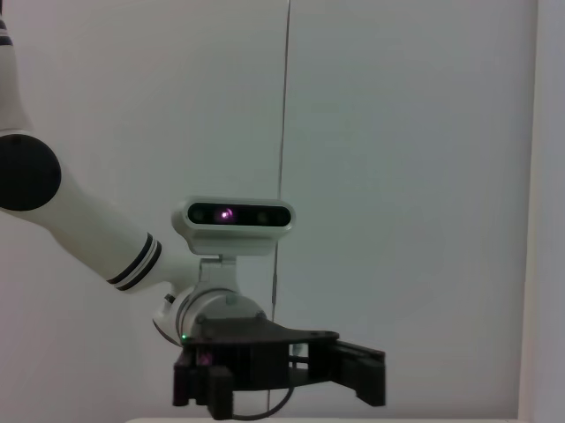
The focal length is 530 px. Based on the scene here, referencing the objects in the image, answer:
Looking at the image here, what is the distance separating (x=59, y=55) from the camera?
2.086 feet

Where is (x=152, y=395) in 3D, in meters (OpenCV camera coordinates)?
(-0.166, 0.223, 0.657)

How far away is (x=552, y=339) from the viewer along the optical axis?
0.72 meters

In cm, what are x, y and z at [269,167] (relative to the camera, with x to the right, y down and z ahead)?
(-2.4, -5.8, 68.1)

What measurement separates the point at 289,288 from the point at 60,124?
34.0 centimetres

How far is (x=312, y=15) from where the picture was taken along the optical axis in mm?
687

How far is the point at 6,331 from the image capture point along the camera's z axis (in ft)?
2.04

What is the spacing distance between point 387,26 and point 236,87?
216 millimetres

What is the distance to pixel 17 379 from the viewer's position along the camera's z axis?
627 millimetres

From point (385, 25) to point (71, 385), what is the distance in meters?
0.60

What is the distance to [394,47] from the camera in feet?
2.33

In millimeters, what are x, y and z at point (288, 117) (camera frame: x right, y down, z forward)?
(0, -123, 684)

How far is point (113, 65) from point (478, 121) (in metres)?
0.48

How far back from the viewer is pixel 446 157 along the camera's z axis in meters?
0.73

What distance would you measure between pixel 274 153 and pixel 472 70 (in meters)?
0.30

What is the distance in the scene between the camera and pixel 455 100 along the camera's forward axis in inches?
28.72

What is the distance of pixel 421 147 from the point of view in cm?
72.1

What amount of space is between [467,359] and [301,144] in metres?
0.37
